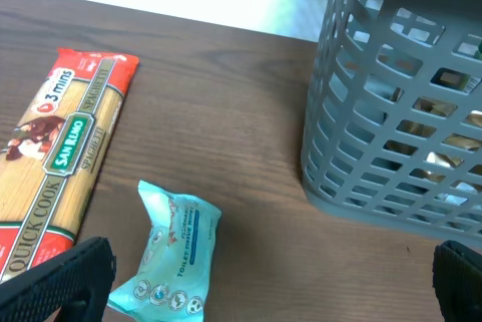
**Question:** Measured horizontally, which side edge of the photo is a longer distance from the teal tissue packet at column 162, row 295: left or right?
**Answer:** Right

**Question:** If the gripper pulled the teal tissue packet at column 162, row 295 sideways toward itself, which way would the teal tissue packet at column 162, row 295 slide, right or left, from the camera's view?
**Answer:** Right

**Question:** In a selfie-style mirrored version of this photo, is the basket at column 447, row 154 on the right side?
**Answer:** No

